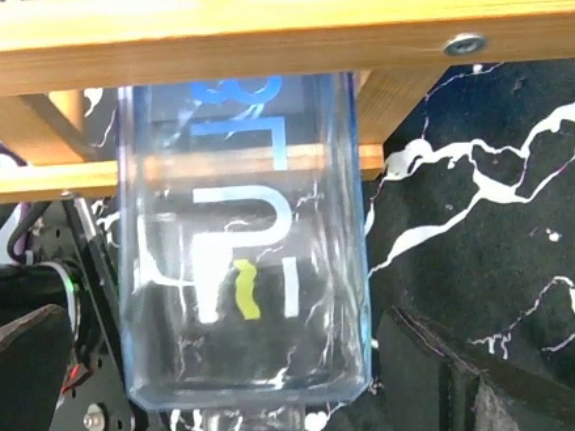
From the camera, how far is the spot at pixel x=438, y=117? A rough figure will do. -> 0.20 meters.
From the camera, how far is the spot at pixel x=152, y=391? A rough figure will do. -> 0.13 meters.
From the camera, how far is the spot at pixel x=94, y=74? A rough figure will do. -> 0.11 meters.
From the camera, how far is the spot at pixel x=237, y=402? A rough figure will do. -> 0.14 meters.
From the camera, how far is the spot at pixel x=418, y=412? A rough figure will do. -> 0.12 meters.
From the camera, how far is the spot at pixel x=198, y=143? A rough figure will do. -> 0.14 meters.
